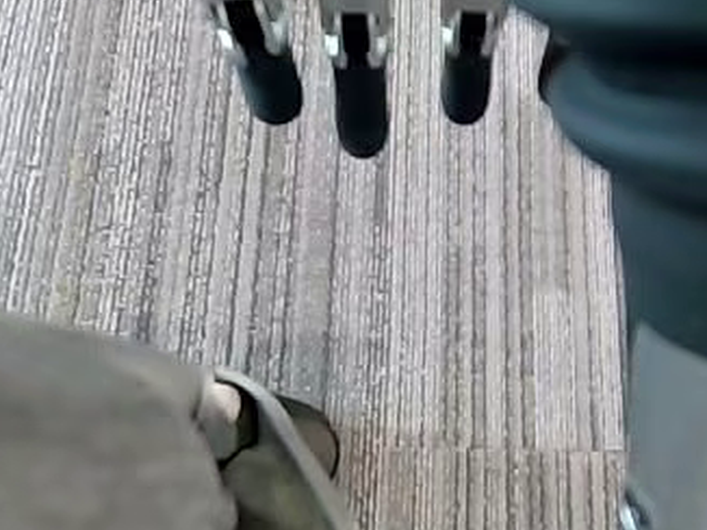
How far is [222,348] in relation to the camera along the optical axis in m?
0.389

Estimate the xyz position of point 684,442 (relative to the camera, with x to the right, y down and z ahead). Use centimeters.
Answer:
(3.6, 1.9, 6.8)

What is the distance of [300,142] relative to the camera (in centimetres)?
42.7

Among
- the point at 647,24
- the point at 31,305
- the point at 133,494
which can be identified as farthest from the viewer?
the point at 31,305

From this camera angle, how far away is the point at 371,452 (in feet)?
1.260

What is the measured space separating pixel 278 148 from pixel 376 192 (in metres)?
0.067

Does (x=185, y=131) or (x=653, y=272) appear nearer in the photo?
(x=653, y=272)

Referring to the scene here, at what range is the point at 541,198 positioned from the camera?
0.442 metres

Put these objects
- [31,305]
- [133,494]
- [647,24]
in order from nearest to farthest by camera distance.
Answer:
1. [647,24]
2. [133,494]
3. [31,305]

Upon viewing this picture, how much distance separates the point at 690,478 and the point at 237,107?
39.5cm

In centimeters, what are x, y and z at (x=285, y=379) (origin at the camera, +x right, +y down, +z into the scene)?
(-3.8, 6.6, 38.8)

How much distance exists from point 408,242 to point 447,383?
9.2 cm

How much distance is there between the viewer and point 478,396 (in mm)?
401

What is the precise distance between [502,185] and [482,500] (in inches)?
8.03

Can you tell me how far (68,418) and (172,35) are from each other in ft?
1.224

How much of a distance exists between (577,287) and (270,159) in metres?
0.219

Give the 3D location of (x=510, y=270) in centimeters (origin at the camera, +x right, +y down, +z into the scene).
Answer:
(10.5, 0.3, 42.5)

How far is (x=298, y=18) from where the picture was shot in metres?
0.449

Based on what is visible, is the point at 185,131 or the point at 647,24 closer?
the point at 647,24

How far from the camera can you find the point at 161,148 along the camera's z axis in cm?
41.6

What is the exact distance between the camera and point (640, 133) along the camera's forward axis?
50mm

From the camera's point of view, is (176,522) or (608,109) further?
(176,522)

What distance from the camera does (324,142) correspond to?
0.429 metres
